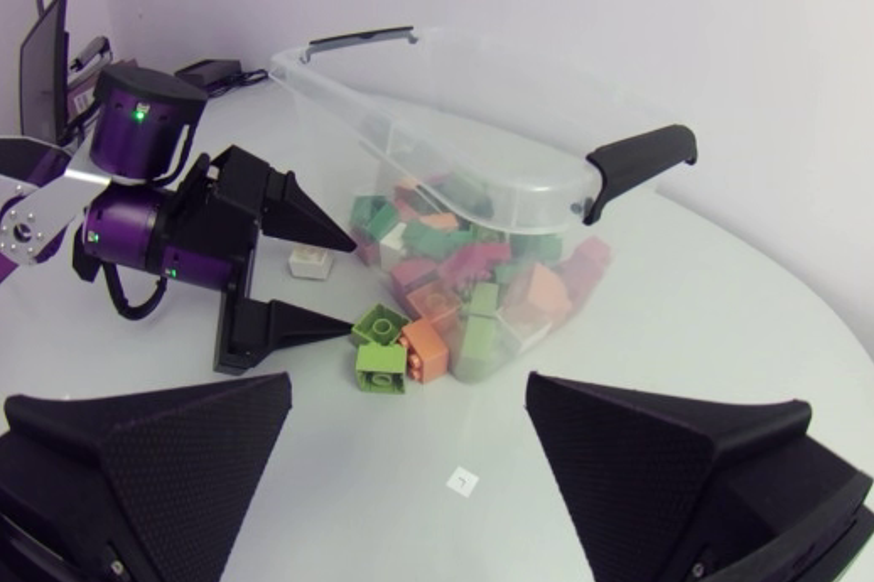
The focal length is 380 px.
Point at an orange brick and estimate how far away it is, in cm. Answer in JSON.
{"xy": [426, 348], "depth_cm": 25.3}
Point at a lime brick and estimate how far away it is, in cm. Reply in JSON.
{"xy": [382, 366], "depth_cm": 24.0}
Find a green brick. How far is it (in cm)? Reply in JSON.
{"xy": [382, 326], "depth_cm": 27.5}
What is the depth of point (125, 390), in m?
0.248
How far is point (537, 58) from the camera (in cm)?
26.6
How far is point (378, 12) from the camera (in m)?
0.554
